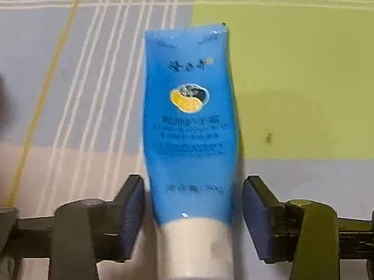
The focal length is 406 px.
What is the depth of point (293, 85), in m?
0.204
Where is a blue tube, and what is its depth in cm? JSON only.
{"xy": [190, 147], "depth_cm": 15.0}
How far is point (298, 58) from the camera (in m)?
0.214
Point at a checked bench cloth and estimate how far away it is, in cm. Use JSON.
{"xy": [329, 82], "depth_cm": 20.3}
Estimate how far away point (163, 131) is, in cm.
15.7
